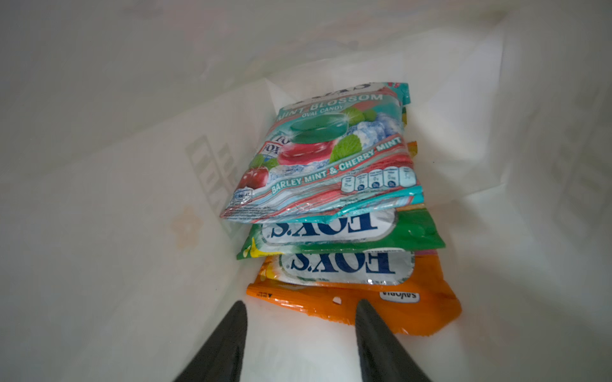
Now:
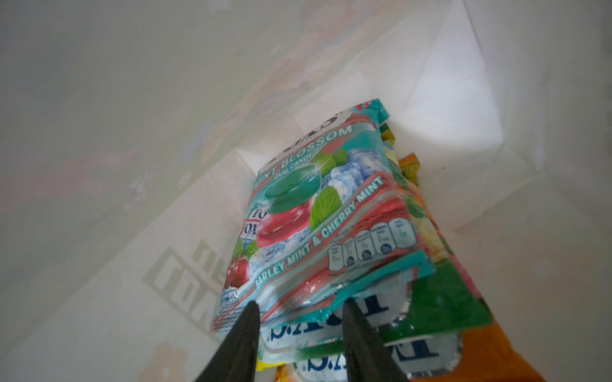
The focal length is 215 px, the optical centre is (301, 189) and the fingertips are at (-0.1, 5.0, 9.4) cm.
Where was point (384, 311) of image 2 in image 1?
[373, 229]
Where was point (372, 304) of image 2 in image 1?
[365, 223]
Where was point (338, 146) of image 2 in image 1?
[368, 107]
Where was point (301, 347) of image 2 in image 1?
[297, 244]
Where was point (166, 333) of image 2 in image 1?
[192, 200]
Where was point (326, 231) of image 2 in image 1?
[343, 165]
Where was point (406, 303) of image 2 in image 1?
[391, 226]
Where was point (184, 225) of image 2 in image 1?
[217, 124]
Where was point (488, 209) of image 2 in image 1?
[455, 201]
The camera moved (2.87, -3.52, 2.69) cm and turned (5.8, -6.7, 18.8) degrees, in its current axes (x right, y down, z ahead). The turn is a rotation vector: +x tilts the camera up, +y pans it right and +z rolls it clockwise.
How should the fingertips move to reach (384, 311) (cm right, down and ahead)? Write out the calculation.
Same point in image 1: (373, 229)
Lens distortion: small
Corrected for the turn = (373, 229) rotated by (-5.8, 6.7, -18.8) degrees = (417, 223)
Parallax in y = 223 − 311 = -88 px
Pixels from centre = 223 − 189 = 34 px
Depth = (focal length × move down − pixels from centre × move ahead) / parallax = (215 × (-3.52) − 34 × 2.69) / (-88) = (-756.8 − 91.46) / (-88) = -848.26 / (-88) = 9.6 cm
Right of the camera ≈ 3.8 cm
Down from the camera ≈ 5.1 cm
From the fingertips = (right, down, depth) − fingertips = (3.8, 5.1, 9.6) − (-0.1, 5.0, 9.4) = (3.9, 0.1, 0.2) cm
If I closed now, would that point be between the fingertips? maybe
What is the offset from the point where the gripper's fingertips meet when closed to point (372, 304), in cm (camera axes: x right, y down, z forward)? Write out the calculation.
Same point in image 1: (365, 223)
Lens distortion: small
Corrected for the turn = (365, 223) rotated by (-5.8, 6.7, -18.8) degrees = (406, 219)
Parallax in y = 219 − 304 = -85 px
Pixels from centre = 219 − 189 = 30 px
Depth = (focal length × move down − pixels from centre × move ahead) / parallax = (215 × (-3.52) − 30 × 2.69) / (-85) = (-756.8 − 80.7) / (-85) = -837.5 / (-85) = 9.9 cm
Right of the camera ≈ 3.3 cm
Down from the camera ≈ 5.0 cm
From the fingertips = (right, down, depth) − fingertips = (3.3, 5.0, 9.9) − (-0.1, 5.0, 9.4) = (3.4, 0.0, 0.5) cm
If I closed now, would that point be between the fingertips? maybe
